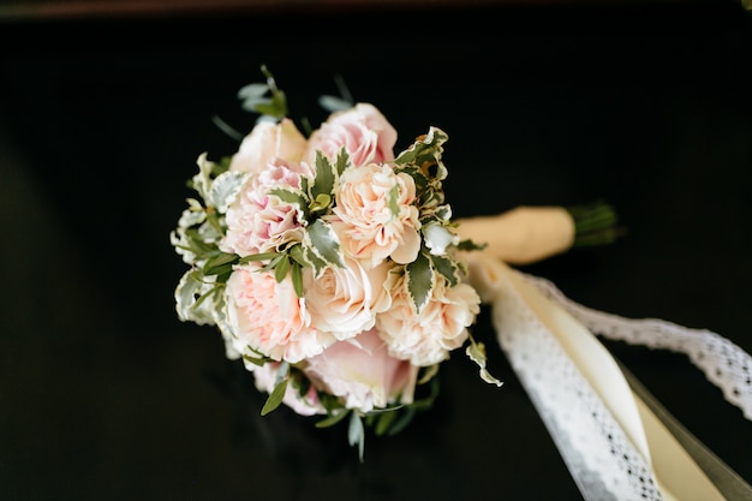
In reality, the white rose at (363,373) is 7.1 cm wide.
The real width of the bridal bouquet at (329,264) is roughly 22.6 cm.
